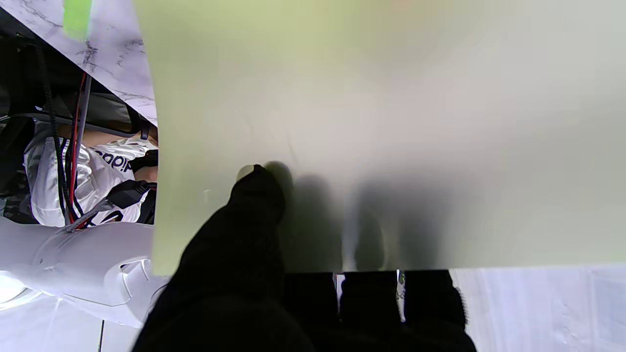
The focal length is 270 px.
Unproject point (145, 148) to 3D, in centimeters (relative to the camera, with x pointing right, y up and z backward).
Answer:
(-70.0, 16.8, -115.6)

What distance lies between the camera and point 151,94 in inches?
15.50

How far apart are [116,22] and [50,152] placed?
0.886 meters

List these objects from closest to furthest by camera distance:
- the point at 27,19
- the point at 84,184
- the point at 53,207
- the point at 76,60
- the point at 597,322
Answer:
the point at 27,19 < the point at 76,60 < the point at 597,322 < the point at 53,207 < the point at 84,184

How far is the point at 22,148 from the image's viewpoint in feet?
2.928

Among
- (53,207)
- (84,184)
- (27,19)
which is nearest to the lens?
(27,19)

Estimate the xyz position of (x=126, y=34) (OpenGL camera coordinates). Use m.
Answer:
(-0.186, 0.157, -0.272)

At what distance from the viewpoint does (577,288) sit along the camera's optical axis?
452 mm

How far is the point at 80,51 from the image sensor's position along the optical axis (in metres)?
0.300

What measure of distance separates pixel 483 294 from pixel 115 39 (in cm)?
80.1

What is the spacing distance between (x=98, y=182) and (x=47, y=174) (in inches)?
7.61

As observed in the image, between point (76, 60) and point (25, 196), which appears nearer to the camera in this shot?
point (76, 60)

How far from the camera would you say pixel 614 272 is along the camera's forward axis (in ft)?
1.340

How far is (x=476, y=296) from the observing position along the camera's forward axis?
626 mm

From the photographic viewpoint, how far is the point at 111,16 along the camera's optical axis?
0.247m

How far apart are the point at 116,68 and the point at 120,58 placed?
0.092 ft

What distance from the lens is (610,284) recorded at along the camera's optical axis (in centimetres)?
41.2

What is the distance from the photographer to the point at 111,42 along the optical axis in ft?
0.931

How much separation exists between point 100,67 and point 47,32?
2.45 inches

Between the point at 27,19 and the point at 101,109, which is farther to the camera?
the point at 101,109

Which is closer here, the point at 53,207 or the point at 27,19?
the point at 27,19

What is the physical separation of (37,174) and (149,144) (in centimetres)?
36.1

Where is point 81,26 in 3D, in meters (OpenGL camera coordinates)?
(-0.224, 0.159, -0.260)
